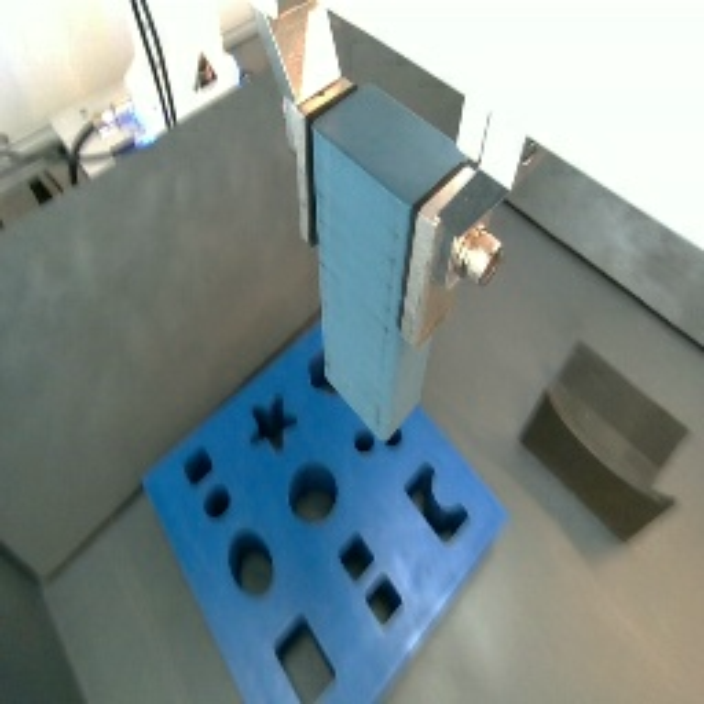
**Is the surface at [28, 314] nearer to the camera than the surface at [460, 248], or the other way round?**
The surface at [460, 248]

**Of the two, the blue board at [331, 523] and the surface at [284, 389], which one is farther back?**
The surface at [284, 389]

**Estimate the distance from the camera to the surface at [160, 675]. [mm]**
352 millimeters

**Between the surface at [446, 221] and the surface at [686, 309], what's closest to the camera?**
The surface at [446, 221]

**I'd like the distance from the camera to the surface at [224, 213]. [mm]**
449 millimeters

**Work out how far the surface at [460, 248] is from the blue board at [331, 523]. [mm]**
280 millimeters

